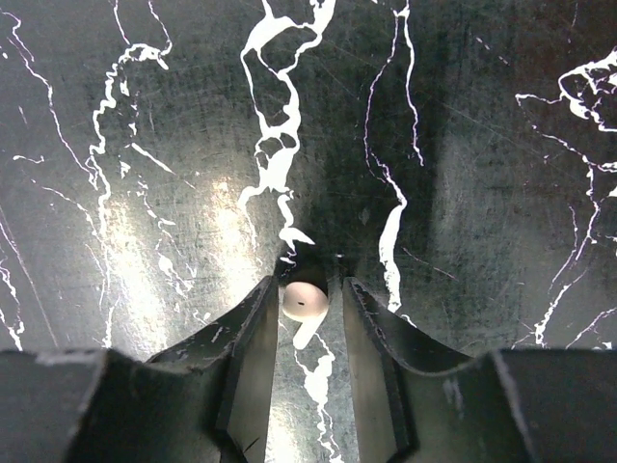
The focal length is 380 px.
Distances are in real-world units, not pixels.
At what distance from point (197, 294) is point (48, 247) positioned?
0.224 feet

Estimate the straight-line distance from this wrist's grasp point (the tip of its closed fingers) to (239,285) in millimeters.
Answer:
30

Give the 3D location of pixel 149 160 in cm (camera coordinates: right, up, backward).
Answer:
(-6.2, 2.9, -14.4)

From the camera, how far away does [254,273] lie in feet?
0.509

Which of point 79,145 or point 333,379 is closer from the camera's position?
point 79,145

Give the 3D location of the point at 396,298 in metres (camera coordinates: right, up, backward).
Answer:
(0.034, -0.025, -0.151)

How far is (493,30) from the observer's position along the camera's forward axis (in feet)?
0.381

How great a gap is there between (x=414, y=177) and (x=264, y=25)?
7.2 centimetres

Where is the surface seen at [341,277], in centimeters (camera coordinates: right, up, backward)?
(1.2, -1.7, -15.1)

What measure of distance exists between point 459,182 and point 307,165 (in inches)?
2.15

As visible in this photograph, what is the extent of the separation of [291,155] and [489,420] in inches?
4.57

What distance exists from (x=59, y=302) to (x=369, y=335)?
0.155 meters

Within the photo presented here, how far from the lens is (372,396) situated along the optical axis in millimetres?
74

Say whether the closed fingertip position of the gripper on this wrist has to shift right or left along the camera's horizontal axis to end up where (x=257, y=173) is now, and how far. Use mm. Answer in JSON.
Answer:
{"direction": "left", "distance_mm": 18}

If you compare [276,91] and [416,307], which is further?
[416,307]

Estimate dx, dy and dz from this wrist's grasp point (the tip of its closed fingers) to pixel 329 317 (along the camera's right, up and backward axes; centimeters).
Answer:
(0.9, -1.5, -0.9)

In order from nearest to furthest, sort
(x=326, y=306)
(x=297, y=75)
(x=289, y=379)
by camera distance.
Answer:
(x=297, y=75) → (x=326, y=306) → (x=289, y=379)

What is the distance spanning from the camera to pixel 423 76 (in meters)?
0.123

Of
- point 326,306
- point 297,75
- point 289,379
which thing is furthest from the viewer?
point 289,379

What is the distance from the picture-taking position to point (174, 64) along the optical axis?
0.131 metres

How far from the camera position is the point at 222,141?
0.453 feet

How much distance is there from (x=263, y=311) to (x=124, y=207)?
0.082 meters

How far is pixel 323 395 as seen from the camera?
173 mm

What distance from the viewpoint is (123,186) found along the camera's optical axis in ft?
0.488

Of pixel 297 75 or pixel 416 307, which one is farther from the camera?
pixel 416 307

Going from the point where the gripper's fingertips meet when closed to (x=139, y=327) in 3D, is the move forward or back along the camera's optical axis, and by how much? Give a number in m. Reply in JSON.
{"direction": "forward", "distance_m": 0.022}

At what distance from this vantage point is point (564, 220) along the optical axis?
0.438ft
